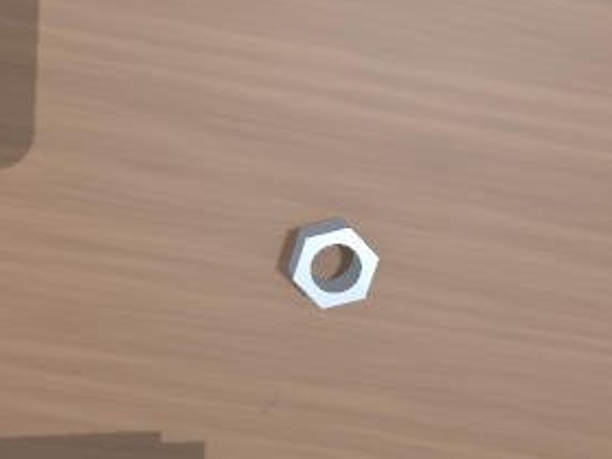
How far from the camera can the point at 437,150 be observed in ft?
0.404

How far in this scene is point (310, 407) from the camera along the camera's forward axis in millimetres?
133

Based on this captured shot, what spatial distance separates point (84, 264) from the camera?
0.392 ft

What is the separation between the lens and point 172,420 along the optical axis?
0.427 feet

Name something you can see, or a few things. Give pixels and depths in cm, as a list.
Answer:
- nut (343, 284): 12.3 cm

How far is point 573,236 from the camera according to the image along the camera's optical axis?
13.1 centimetres

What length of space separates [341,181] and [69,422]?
0.218 feet

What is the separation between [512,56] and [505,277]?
3.9 centimetres

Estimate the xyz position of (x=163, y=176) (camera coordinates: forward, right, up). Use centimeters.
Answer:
(11.7, -2.4, 0.9)

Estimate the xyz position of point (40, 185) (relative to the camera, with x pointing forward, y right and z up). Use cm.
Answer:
(11.5, -4.5, 0.7)

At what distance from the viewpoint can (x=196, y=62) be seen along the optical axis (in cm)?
11.3

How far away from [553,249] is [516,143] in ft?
0.069

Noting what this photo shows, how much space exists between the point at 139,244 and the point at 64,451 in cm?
4.3

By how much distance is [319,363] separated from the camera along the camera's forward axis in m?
0.131

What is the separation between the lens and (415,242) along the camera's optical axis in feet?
0.418
